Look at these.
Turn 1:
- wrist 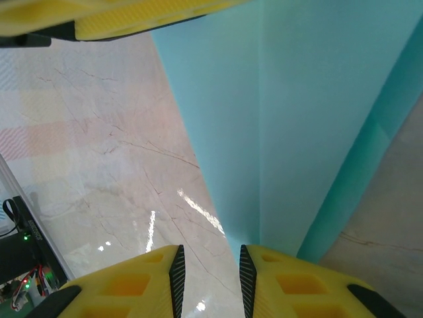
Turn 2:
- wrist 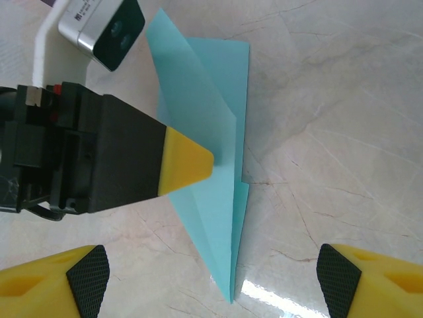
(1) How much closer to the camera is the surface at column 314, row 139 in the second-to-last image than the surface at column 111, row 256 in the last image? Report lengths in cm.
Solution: 21 centimeters
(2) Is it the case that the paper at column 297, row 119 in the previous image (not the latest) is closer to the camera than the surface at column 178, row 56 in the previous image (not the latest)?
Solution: Yes
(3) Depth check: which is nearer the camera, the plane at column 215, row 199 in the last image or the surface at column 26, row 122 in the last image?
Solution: The surface at column 26, row 122 in the last image
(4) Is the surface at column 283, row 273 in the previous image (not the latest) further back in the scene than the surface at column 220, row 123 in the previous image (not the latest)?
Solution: No
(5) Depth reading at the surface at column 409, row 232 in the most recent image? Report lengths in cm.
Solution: 13 centimeters
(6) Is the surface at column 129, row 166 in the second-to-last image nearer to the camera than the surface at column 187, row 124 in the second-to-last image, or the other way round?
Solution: The surface at column 187, row 124 in the second-to-last image
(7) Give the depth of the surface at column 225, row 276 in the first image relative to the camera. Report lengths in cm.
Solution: 11 centimeters
